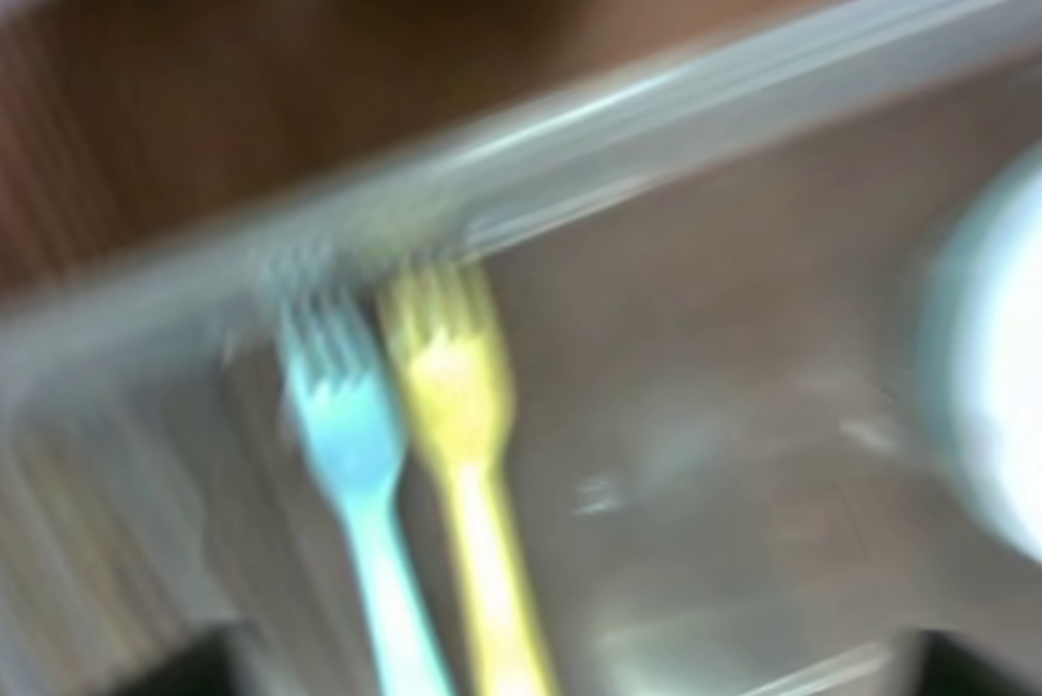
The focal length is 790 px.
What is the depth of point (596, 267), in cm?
21.3
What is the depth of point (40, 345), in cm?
20.4
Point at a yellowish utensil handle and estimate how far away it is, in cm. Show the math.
Pixel: (516, 680)
Edge pixels: (469, 640), (538, 623)
Apparent span = sqrt((538 - 469)^2 + (640 - 623)^2) = 71 px
Actual span ≈ 2.0 cm
Distance = focal length * actual span / apparent span = 790 * 2.0 / 71 = 22.3 cm
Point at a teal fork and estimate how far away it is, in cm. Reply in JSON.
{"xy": [337, 374], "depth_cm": 21.0}
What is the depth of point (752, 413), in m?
0.225
